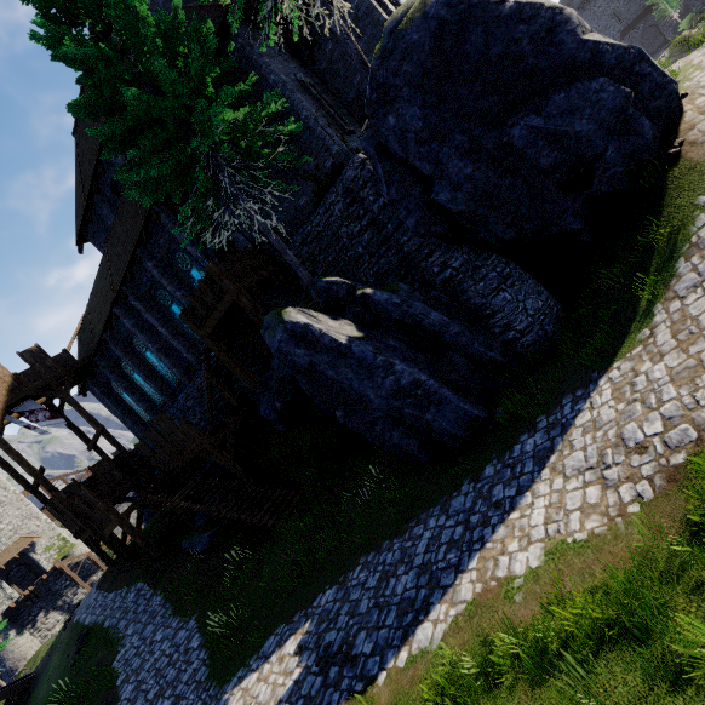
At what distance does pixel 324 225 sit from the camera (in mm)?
13914

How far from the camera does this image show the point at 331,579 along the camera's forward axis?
33.4 feet

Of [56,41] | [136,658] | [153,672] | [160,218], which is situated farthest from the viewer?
[160,218]

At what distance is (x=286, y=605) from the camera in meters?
10.9

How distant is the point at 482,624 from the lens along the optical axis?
19.2 ft

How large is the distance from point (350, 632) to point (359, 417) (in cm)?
532

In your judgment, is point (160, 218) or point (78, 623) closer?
point (160, 218)

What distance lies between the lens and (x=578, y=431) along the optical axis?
288 inches

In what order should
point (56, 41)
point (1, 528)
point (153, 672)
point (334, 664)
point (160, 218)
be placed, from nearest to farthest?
point (334, 664), point (56, 41), point (153, 672), point (160, 218), point (1, 528)

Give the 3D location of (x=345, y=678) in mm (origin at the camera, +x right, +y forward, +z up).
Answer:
(-115, 7082, -5843)

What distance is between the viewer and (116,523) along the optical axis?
61.5 ft

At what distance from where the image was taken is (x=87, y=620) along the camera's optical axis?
64.1 ft

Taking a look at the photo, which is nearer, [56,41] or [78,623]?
[56,41]

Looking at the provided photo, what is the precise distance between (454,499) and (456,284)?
6.15 meters

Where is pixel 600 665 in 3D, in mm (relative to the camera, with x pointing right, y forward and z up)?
(2753, 4342, -3468)

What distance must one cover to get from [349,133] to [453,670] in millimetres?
14850

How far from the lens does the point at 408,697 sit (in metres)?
5.84

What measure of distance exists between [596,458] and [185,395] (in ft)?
71.0

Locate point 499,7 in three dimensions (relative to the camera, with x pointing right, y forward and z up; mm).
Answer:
(3230, 8303, 7573)

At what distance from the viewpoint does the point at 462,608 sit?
6350mm

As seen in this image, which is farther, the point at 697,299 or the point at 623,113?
the point at 623,113

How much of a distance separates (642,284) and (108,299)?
24822 mm

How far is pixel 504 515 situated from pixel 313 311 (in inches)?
273
